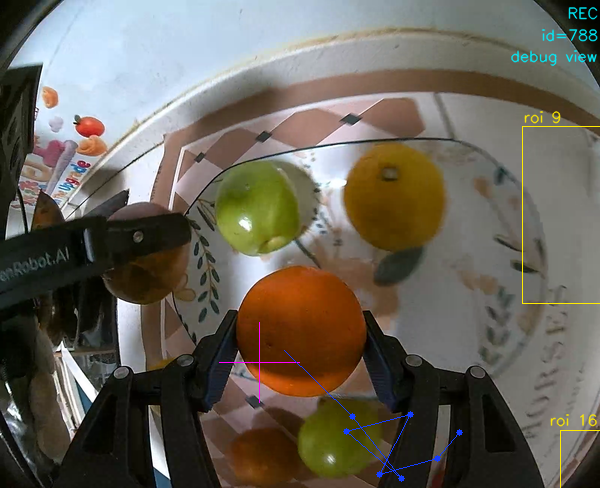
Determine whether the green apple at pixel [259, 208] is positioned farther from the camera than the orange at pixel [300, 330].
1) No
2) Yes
2
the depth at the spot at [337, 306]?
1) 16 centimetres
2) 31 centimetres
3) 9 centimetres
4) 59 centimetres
3
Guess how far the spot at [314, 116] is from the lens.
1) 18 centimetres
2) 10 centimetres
1
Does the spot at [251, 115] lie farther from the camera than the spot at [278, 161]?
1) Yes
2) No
1
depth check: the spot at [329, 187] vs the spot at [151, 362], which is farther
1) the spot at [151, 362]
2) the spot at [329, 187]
1
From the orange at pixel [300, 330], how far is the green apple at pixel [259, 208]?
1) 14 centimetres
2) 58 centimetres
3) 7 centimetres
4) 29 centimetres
3
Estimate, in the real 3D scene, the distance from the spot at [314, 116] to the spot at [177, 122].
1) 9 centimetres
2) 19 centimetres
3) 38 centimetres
2
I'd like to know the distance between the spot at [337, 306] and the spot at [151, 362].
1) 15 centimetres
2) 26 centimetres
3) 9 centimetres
2
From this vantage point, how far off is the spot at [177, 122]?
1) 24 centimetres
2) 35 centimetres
1
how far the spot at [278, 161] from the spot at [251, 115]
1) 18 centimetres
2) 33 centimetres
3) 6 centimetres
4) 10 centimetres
4
